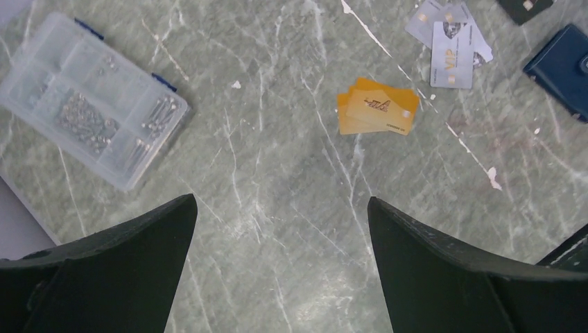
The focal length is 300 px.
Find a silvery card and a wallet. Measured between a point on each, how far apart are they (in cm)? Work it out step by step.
Silvery card: pixel (452, 53), depth ≈ 38.9 cm
Wallet: pixel (556, 69), depth ≈ 37.2 cm
Offset in the image plane ≈ 12.5 cm
Depth offset = 38.9 - 37.2 = 1.7 cm
Distance = sqrt(offset in the image plane^2 + depth offset^2) = sqrt(12.5^2 + 1.7^2) = 12.6 cm
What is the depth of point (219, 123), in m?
0.401
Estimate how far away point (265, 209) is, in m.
0.400
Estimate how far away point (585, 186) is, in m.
0.386
